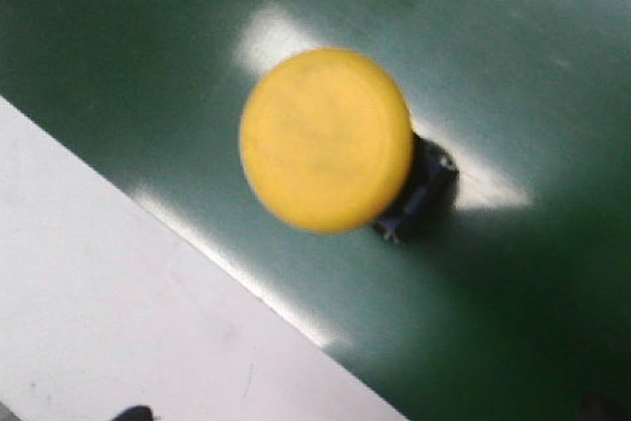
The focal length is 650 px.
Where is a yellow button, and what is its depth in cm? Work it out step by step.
Pixel: (327, 136)
Edge pixels: (326, 48), (326, 231)
Apparent size = 231 − 48 = 183 px
Real size ≈ 3.6 cm
Distance from the camera = focal length × real size / apparent size = 650 × 3.6 / 183 = 12.8 cm
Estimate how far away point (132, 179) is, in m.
0.229
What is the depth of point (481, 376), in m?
0.209
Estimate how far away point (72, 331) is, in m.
0.317
